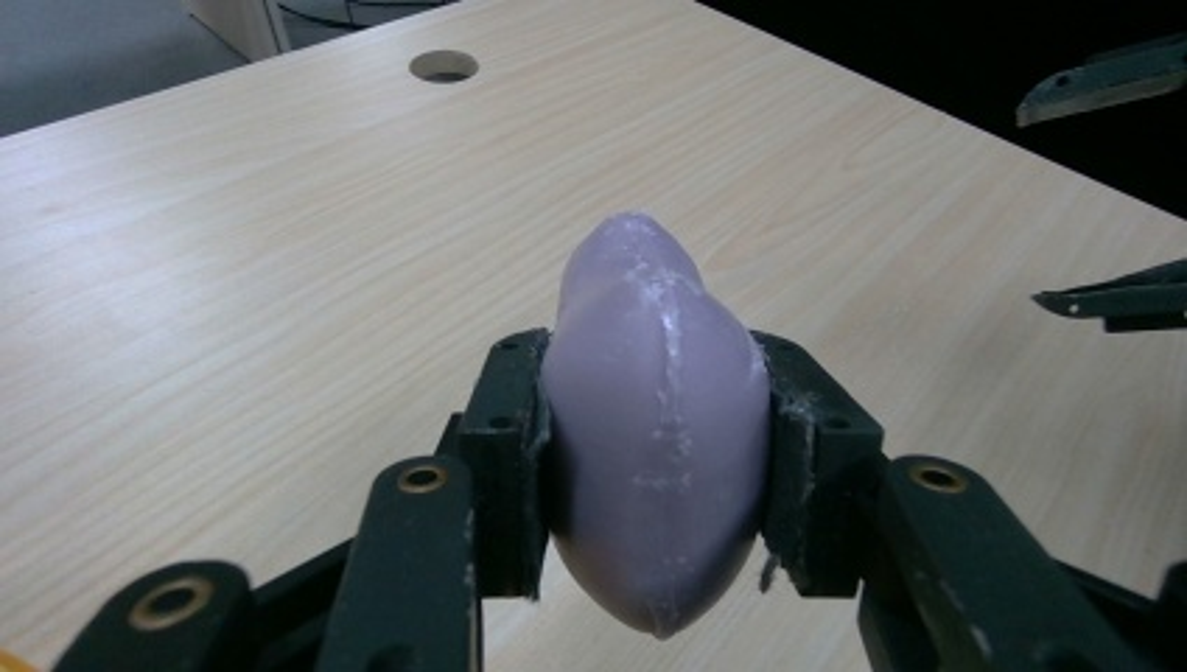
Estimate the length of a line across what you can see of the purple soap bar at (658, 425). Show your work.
Actual span ≈ 2.8 cm
Edges: (555, 425), (765, 425)
Span in pixels = 765 - 555 = 210 px
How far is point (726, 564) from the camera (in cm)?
7.9
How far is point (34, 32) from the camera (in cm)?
206.7
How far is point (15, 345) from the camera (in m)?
0.262
